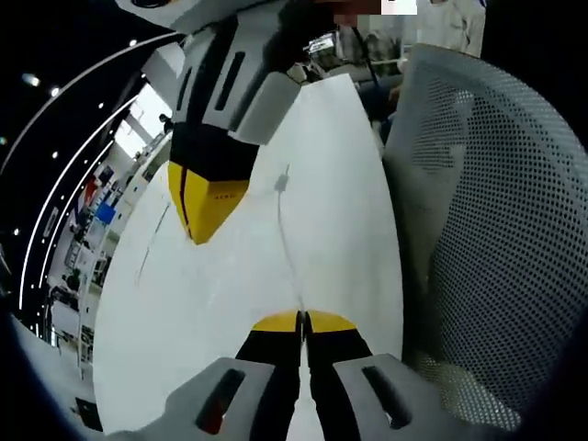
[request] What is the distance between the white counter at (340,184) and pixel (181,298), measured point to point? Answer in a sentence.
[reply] The estimated distance from pixel (181,298) to the white counter at (340,184) is 31.1 cm.
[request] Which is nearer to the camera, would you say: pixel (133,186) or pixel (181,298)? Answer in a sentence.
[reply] In this photo, of pixel (133,186) and pixel (181,298), the one closer to the camera is pixel (181,298).
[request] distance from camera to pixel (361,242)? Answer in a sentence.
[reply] The range from the camera to pixel (361,242) is 19.7 cm.
